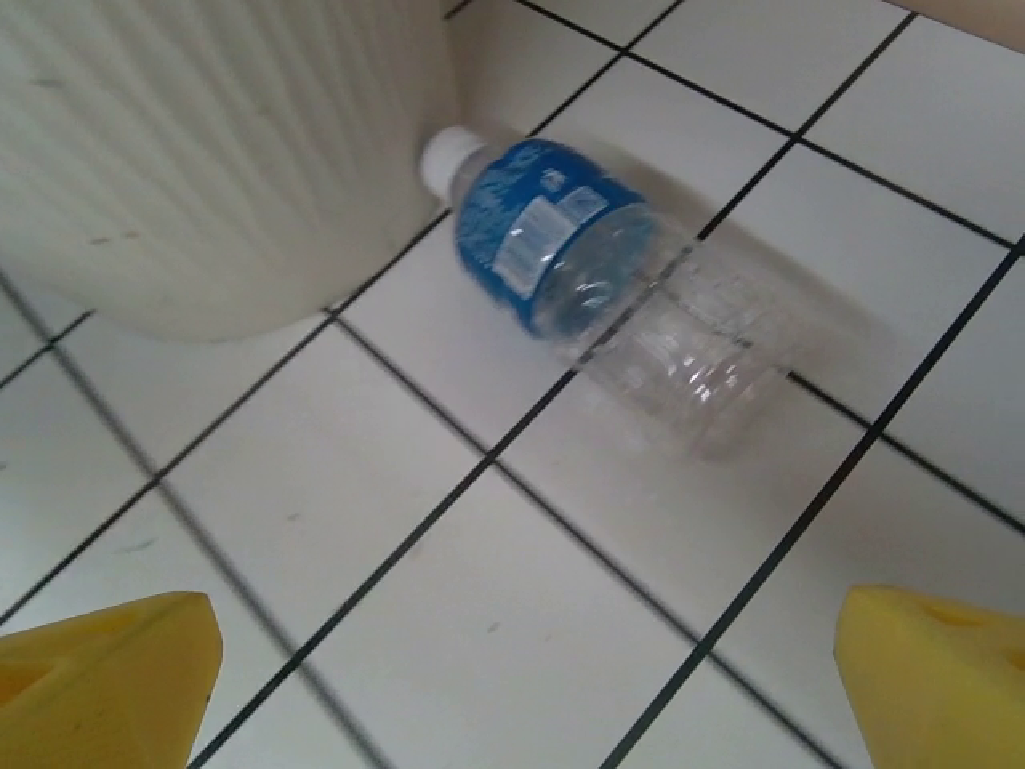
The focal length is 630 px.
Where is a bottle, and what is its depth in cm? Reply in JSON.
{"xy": [599, 276], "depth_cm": 21.4}
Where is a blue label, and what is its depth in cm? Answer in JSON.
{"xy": [542, 193], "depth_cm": 21.1}
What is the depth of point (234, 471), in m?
0.256
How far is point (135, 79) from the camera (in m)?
0.164
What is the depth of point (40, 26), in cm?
14.5
